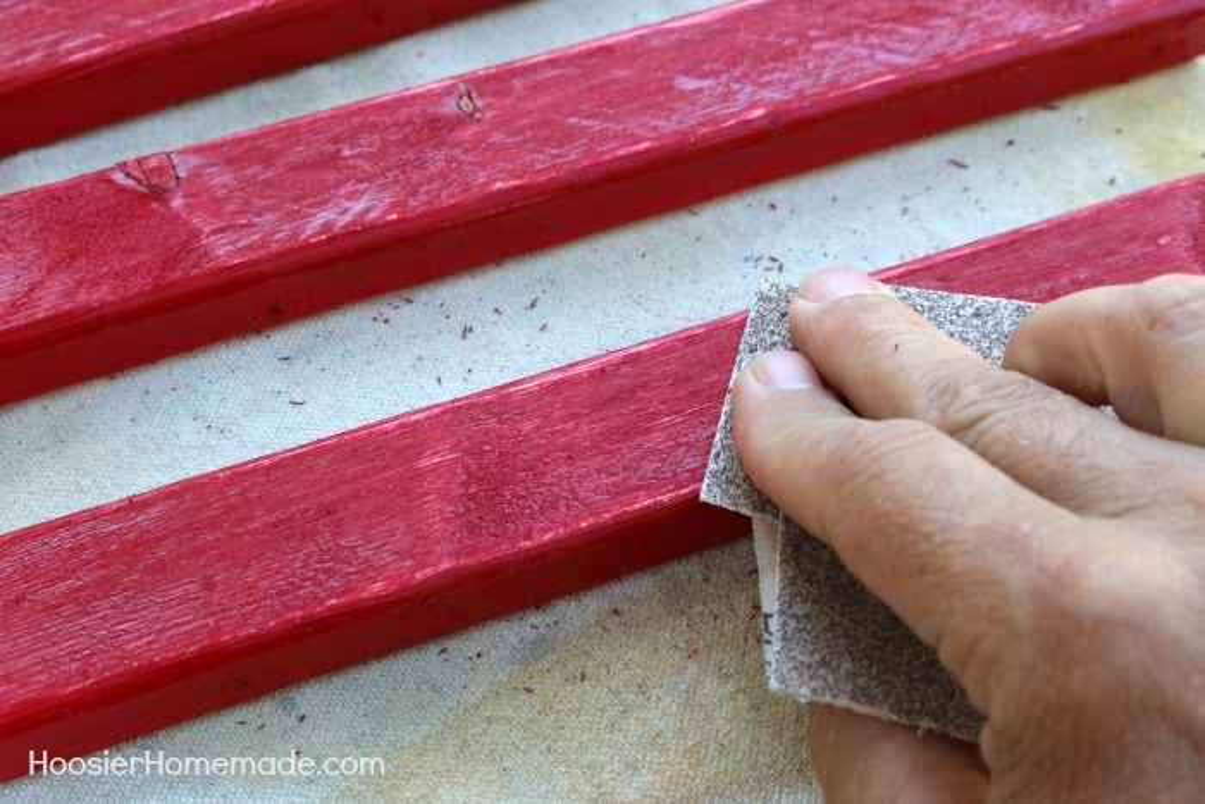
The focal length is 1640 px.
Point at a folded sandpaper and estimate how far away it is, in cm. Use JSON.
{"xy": [811, 575], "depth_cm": 25.7}
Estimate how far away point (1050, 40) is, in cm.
33.1
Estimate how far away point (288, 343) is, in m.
0.322
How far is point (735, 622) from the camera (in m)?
0.296
